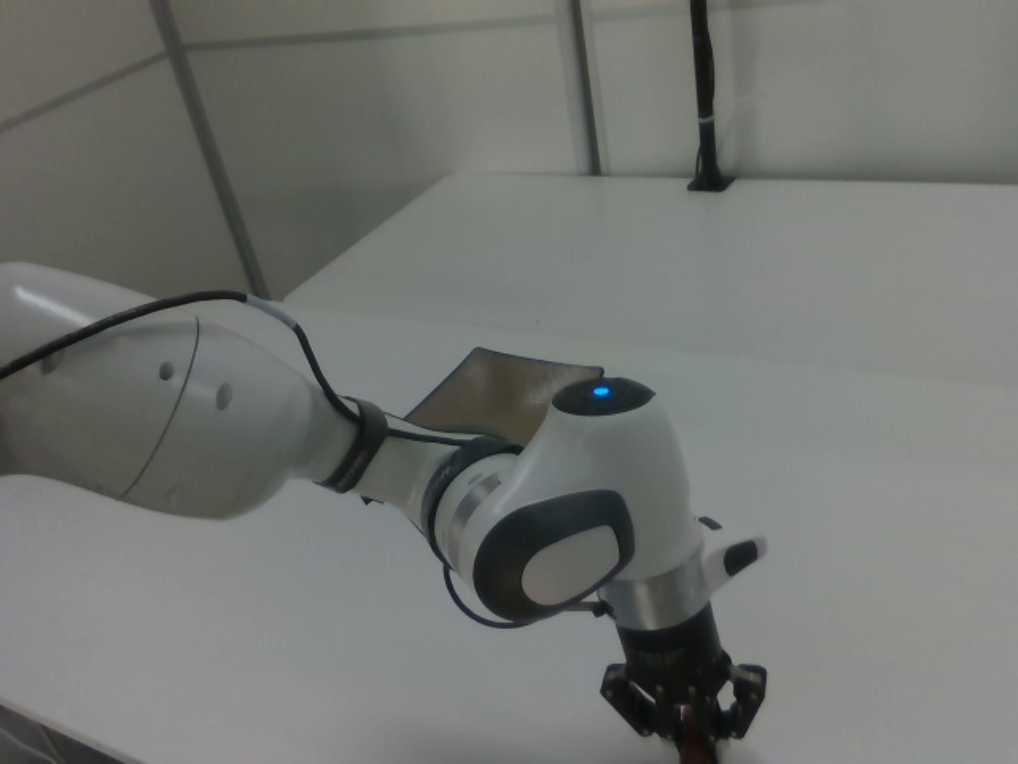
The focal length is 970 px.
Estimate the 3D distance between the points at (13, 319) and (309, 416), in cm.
16.1
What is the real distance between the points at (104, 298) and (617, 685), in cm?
50.3
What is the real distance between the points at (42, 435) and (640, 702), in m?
0.528
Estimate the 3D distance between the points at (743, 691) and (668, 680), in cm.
7.0
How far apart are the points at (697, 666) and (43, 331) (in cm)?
49.9
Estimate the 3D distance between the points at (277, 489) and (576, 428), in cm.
19.4
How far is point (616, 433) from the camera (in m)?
0.624
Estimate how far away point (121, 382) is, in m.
0.474
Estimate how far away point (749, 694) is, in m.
0.734
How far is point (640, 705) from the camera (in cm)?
80.1
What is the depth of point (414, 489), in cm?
69.8
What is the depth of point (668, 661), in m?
0.709
